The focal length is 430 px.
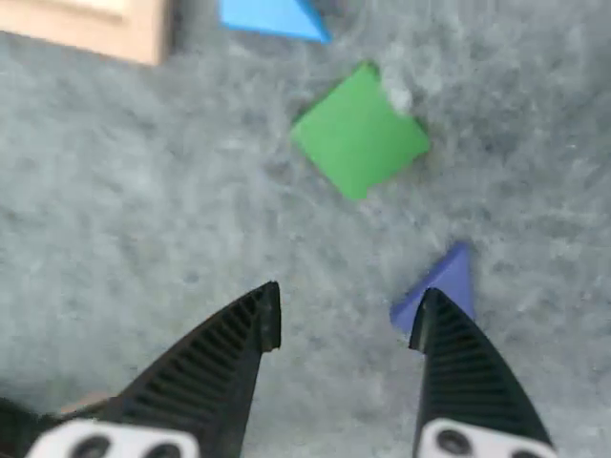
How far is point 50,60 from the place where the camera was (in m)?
0.15

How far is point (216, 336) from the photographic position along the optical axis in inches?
3.96

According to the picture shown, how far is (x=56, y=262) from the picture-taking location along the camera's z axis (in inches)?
7.51

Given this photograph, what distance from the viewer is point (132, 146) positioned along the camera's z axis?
16.1cm

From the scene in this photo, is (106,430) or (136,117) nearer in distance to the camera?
(106,430)

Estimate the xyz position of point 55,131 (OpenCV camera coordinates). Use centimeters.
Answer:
(-9.6, -3.7, 16.1)

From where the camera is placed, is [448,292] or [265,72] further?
[448,292]

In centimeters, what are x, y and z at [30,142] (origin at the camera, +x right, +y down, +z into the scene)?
(-10.8, -3.3, 16.4)

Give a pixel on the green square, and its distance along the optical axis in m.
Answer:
(360,141), 0.146 m

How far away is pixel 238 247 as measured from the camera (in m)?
0.18

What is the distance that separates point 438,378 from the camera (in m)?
0.09

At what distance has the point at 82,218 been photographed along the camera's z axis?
178mm

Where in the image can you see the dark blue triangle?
(438, 281)

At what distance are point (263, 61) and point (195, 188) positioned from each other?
0.181ft

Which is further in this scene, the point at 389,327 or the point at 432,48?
the point at 389,327

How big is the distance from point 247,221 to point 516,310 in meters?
0.12

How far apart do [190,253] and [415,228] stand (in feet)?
0.31

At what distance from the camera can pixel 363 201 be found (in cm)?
16.5

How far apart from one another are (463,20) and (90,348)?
21.7cm
